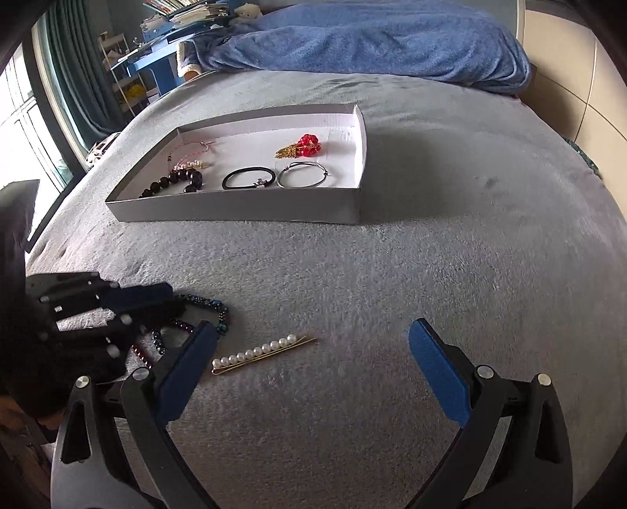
measured depth of the surface at <337, 184>:
0.221 m
depth at the surface at <234, 111>:
0.402 m
the surface at <260, 289> depth estimate:
0.165 m
how much farther the surface at <176, 132> is than the surface at <371, 266>:
0.147 m
camera depth of the surface at <460, 408>:
0.056 m
line length the surface at <234, 111> to the surface at <460, 408>:
0.525 m
the surface at <295, 154> camera range:
0.257 m
